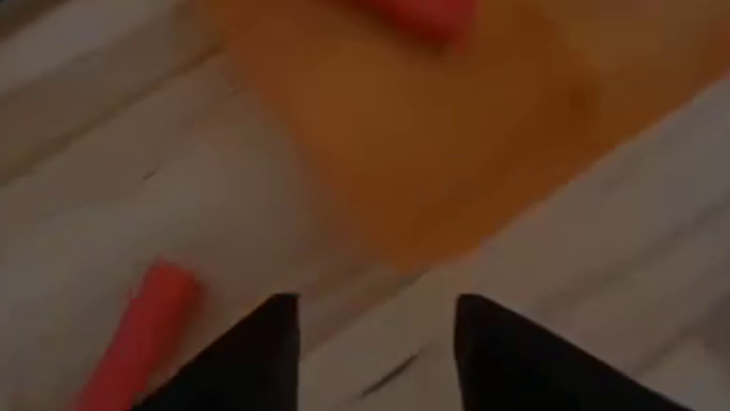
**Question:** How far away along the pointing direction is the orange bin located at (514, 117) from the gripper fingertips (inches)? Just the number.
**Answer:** 5.4

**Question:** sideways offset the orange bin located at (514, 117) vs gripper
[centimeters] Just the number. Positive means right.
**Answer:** +6.0

